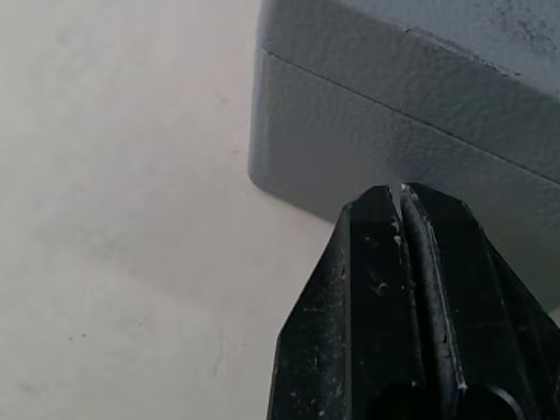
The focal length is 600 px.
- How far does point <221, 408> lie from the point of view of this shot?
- Approximately 105 millimeters
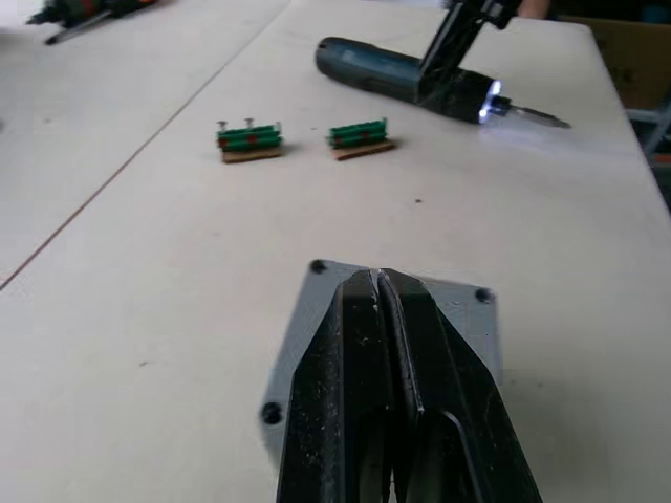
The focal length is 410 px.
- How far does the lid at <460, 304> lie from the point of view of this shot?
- Approximately 150 millimeters
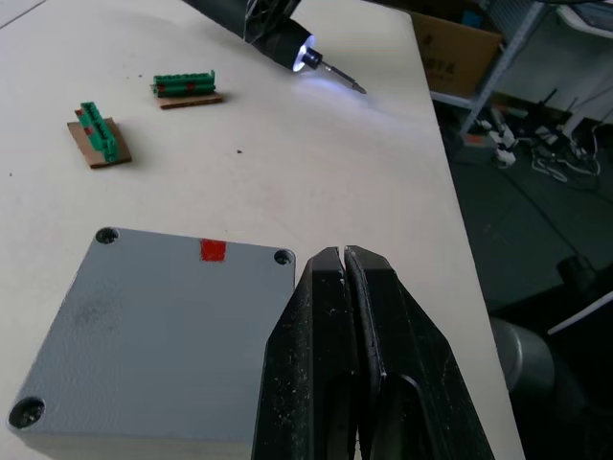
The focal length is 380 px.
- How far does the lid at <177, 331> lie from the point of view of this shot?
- Approximately 122 millimeters
